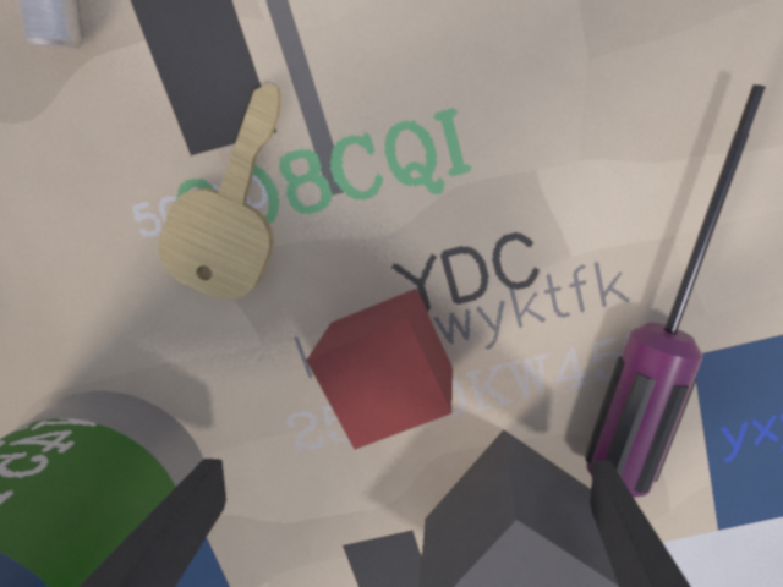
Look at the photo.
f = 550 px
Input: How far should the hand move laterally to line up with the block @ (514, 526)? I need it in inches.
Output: 0.9 inches to the right
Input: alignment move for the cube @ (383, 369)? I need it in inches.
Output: 0.2 inches to the left, then 1.1 inches up
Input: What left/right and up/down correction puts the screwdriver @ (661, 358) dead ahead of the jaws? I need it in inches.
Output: 2.3 inches to the right, then 1.1 inches up
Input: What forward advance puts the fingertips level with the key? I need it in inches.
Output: approximately 0.7 inches
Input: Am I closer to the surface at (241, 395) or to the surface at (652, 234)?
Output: the surface at (241, 395)
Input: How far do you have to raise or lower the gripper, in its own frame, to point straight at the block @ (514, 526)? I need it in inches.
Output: 0.1 inches down
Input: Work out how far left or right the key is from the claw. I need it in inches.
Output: 1.7 inches to the left
